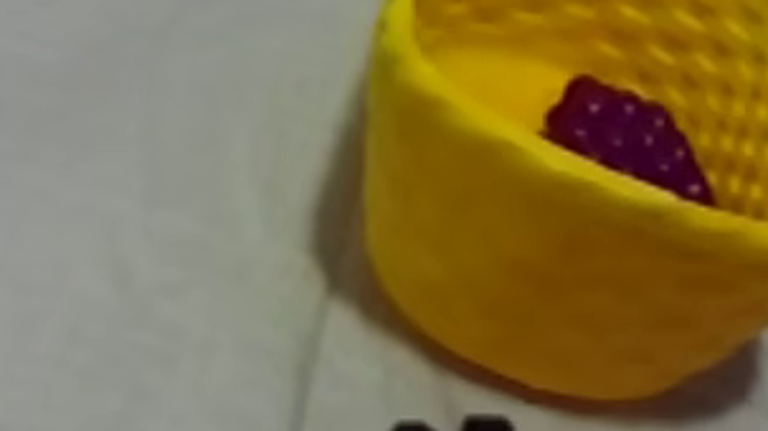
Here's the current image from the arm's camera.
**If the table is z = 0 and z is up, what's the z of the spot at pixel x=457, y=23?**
0.021 meters

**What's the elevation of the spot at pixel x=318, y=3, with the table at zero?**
0.000 meters

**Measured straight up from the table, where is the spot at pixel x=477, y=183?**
0.090 meters

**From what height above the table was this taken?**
0.261 meters

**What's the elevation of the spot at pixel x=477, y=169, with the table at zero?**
0.094 meters

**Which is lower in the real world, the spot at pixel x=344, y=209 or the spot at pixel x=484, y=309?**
the spot at pixel x=344, y=209

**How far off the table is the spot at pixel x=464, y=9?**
0.027 meters

